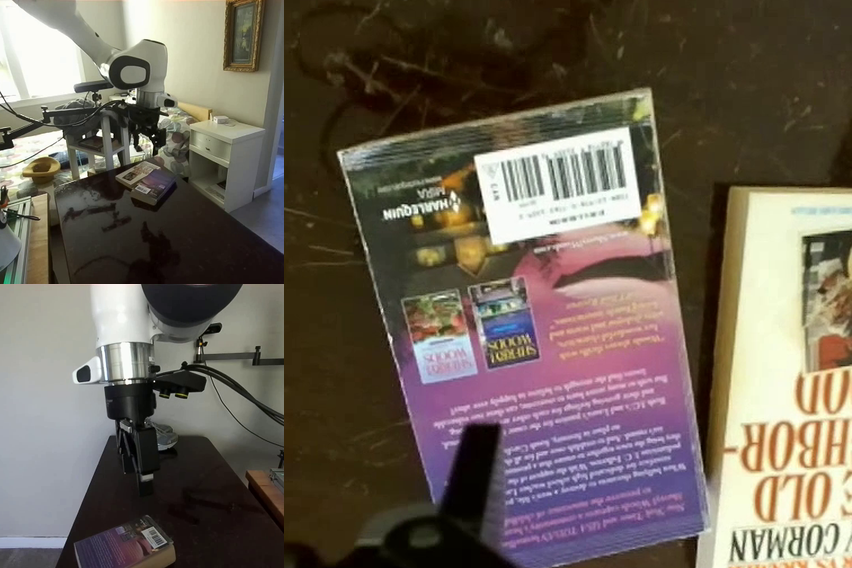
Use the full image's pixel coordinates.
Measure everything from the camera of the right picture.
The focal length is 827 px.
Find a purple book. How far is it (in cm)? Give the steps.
Location: (571, 343)
Edges: (493, 117), (579, 562)
Span in pixels = √((579 - 493)² + (562 - 117)²) = 453 px
Actual span ≈ 17.5 cm
Depth = focal length · actual span / span in pixels = 827 · 17.5 / 453 = 31.9 cm
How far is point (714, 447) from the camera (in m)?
0.341
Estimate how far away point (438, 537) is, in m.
0.115
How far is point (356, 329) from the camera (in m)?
0.315
